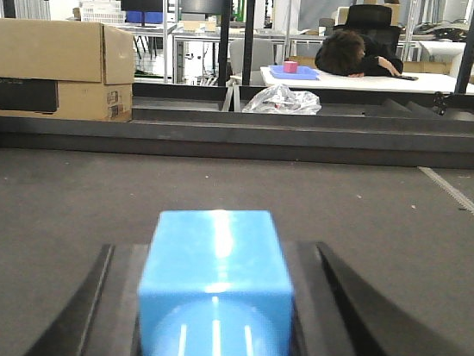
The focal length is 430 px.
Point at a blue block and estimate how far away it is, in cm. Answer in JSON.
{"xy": [215, 292], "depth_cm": 7.7}
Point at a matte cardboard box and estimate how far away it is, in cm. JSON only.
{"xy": [6, 58], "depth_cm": 94.5}
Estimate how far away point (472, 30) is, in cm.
176.3
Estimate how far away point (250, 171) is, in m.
0.901
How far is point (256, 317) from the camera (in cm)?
7.6
